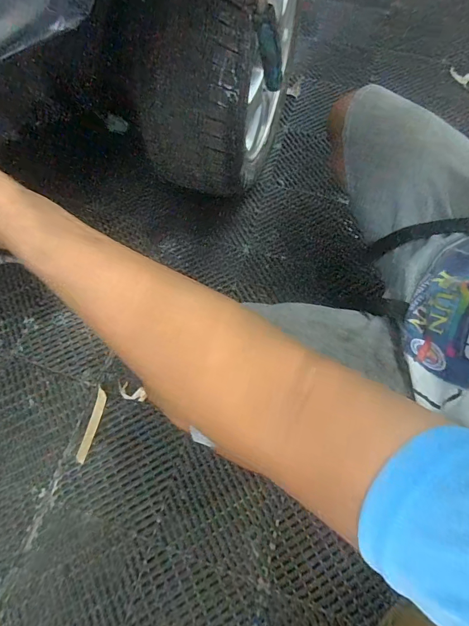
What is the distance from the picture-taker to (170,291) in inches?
9.93

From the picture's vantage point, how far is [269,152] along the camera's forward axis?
959 millimetres

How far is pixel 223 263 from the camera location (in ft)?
2.839

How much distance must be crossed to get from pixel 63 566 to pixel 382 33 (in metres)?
1.503

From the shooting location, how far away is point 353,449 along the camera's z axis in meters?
0.222

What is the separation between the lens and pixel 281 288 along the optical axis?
2.801 ft

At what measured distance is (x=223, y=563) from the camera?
690 millimetres

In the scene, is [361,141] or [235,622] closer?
[361,141]

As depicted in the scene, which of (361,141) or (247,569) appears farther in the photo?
(247,569)

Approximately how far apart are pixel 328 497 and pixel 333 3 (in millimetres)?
1237

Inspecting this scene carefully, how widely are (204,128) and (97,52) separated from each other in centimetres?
18.6

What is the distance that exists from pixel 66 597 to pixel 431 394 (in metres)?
0.668

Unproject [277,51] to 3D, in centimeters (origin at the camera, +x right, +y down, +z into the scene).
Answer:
(4.3, -26.8, 34.2)

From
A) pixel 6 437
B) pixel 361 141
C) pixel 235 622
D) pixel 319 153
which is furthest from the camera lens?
pixel 319 153

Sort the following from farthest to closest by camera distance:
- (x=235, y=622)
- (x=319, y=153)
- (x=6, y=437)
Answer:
1. (x=319, y=153)
2. (x=6, y=437)
3. (x=235, y=622)

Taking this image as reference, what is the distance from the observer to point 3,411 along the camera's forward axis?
0.749 m

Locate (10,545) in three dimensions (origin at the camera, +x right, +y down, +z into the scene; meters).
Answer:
(-0.388, 0.388, 0.685)

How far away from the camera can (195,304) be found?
254mm

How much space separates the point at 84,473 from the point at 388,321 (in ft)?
1.990

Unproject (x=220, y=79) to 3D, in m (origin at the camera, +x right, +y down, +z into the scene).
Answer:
(-0.022, -0.354, 0.509)

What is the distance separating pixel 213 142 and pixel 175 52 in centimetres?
15.1

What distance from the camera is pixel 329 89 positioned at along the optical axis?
1.017 metres

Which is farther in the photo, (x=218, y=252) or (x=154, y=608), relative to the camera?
(x=218, y=252)
